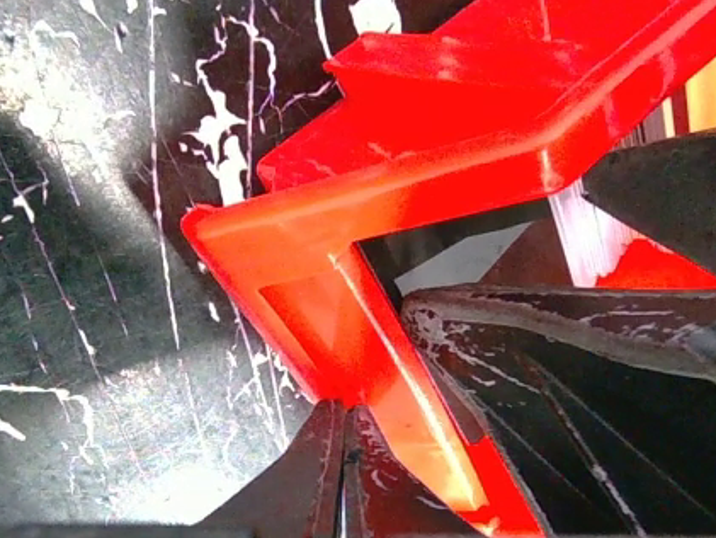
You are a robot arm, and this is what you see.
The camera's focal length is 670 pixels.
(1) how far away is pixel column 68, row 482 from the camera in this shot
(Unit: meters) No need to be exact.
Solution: Roughly 0.15 m from the viewpoint.
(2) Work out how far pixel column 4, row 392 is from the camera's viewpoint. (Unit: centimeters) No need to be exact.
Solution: About 14 cm from the camera.
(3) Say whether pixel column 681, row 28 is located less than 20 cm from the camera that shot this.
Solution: Yes
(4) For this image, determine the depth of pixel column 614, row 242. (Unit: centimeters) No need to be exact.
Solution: Pixel column 614, row 242 sits about 20 cm away.
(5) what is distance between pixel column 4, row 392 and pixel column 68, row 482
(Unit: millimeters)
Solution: Looks like 29 mm.
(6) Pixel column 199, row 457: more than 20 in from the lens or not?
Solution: No
